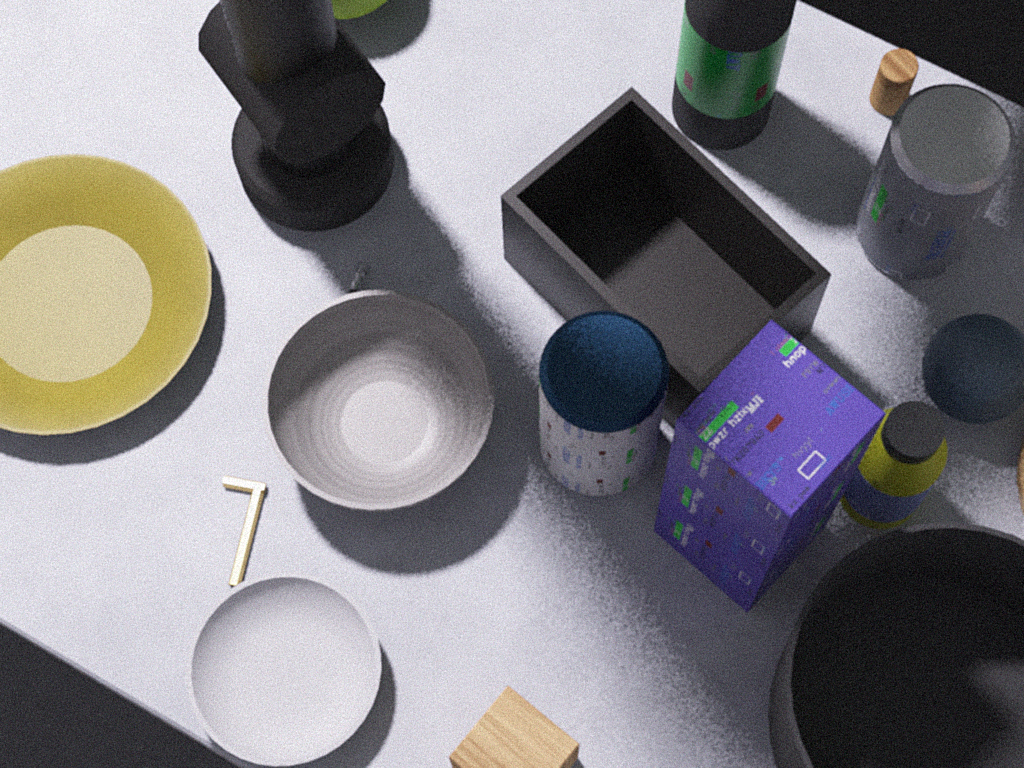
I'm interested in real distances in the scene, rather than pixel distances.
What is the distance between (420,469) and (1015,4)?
831 millimetres

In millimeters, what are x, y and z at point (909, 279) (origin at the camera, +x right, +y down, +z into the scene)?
(231, -61, 1064)

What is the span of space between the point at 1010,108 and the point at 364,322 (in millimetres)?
413

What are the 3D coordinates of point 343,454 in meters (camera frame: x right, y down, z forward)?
(-0.095, 0.040, 1.034)

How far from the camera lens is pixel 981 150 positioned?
961 millimetres

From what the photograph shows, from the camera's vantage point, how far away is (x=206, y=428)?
1046mm

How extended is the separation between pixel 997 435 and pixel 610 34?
1.109 ft

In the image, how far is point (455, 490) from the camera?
40.57 inches

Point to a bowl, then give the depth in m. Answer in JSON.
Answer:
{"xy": [378, 400], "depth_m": 1.045}

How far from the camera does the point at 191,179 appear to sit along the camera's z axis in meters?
1.100

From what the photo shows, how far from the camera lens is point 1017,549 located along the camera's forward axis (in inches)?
36.37

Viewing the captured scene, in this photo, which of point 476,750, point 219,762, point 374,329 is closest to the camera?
point 476,750

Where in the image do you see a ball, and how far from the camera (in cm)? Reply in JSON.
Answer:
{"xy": [975, 368], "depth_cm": 98.8}

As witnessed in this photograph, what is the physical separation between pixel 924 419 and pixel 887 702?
16.3 cm

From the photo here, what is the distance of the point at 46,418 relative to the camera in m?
1.030

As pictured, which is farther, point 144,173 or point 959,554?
point 144,173

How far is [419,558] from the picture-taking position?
1017mm

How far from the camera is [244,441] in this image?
1043mm

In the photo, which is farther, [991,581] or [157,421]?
[157,421]
